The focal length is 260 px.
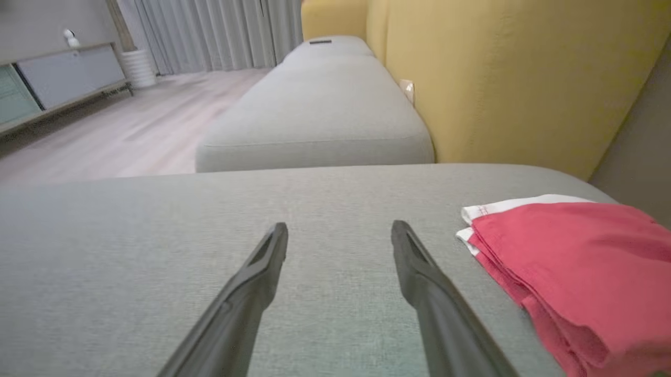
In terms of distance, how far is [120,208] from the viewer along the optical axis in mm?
316

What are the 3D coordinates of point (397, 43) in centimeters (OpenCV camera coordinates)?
(25.5, -69.3, 106.4)

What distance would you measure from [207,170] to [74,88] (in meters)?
2.424

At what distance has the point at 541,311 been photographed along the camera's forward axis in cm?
17.1

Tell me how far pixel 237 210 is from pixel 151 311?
13.0 centimetres

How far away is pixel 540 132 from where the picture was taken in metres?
0.460

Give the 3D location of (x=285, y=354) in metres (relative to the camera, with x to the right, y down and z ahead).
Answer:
(-0.033, 0.095, 0.168)

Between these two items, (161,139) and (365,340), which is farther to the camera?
(161,139)

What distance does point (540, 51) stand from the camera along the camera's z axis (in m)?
0.383

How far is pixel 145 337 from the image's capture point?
0.179 m

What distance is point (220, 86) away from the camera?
8.697 ft

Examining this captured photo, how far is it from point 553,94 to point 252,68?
3.744 meters

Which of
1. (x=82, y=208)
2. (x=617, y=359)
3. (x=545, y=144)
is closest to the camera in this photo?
(x=617, y=359)

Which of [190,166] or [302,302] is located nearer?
[302,302]

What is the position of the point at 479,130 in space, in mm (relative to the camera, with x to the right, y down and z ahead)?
(270, -149, 480)

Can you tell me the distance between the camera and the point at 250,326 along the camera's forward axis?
7.1 centimetres

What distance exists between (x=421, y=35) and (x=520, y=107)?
42.6 cm

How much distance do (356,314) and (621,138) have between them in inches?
25.21

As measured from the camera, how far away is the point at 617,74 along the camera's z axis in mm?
393

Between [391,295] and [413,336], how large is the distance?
33 millimetres

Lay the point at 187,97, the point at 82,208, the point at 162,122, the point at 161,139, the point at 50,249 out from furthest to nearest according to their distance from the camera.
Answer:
the point at 187,97, the point at 162,122, the point at 161,139, the point at 82,208, the point at 50,249

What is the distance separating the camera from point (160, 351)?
17.2 centimetres

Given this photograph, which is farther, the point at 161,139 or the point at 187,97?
the point at 187,97
